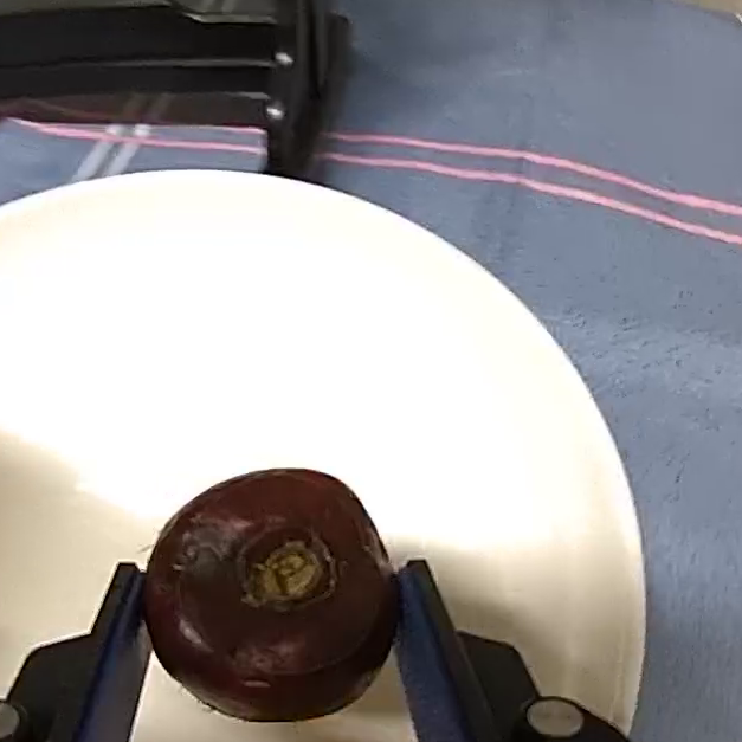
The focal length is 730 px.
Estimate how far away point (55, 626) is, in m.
0.175
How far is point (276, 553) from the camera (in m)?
0.109
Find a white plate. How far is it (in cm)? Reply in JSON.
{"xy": [85, 355], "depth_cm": 21.8}
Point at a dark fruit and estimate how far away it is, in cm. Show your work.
Pixel: (270, 606)
Edge pixels: (148, 626), (390, 570)
Span in pixels = sqrt((390 - 148)^2 + (626 - 570)^2) = 248 px
Real span: about 3.8 cm
Distance = focal length * real span / span in pixels = 730 * 3.8 / 248 = 11.2 cm
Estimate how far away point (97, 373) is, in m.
0.215
